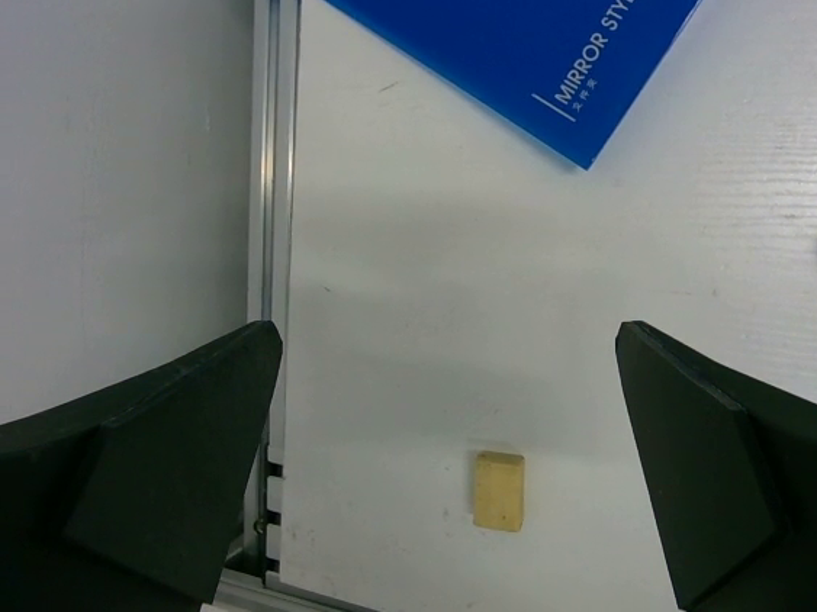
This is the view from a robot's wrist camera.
**Question:** Scanning this photo from top to bottom, which of the blue folder or the small tan block seen at [501, 473] do you reach last?
**Answer:** the small tan block

**Question:** Would panning the wrist camera slightly left bring the blue folder nearer the image centre?
**Answer:** no

**Question:** If this photo were turned upside down, which would then appear lower in it: the blue folder or the small tan block seen at [501, 473]?
**Answer:** the blue folder

